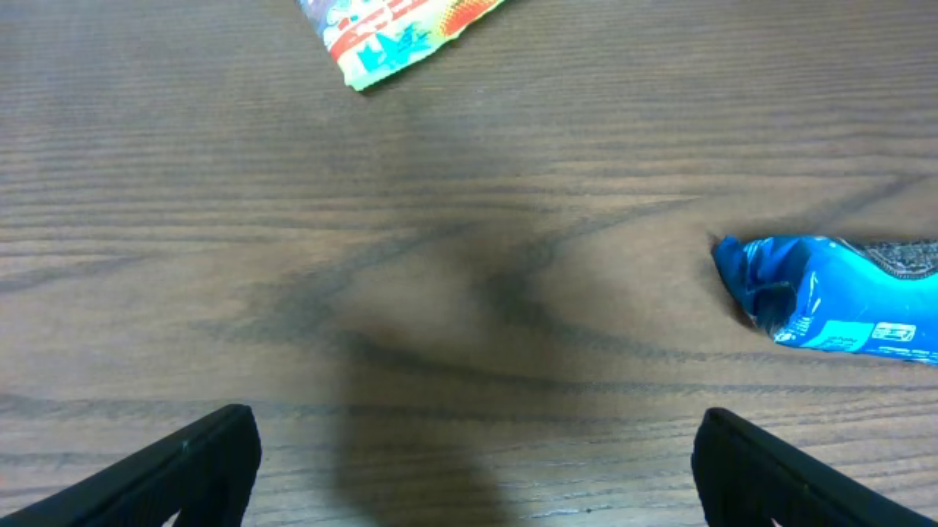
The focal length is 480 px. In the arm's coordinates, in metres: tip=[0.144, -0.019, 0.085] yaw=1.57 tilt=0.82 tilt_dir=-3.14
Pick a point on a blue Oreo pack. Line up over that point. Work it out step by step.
Blue Oreo pack: at (839, 294)
Spot straight below the gripper: (470, 438)
Error right in the image ≈ 0.129 m
Error up in the image ≈ 0.047 m
Image right, in the arm's axes = (cos(yaw), sin(yaw)) = (cos(1.57), sin(1.57)) = (0.001, 1.000)
Image up, in the arm's axes = (-sin(yaw), cos(yaw)) = (-1.000, 0.001)
Move = error right * image right + error up * image up = 0.129 * (0.001, 1.000) + 0.047 * (-1.000, 0.001) = (-0.047, 0.129) m
Goal = tip + move = (0.144, -0.019) + (-0.047, 0.129) = (0.097, 0.110) m
Distance to move = sqrt((-0.047)^2 + 0.129^2) = 0.137 m
Already lined up (within 0.02 m)? 0.137 >= 0.02, so no
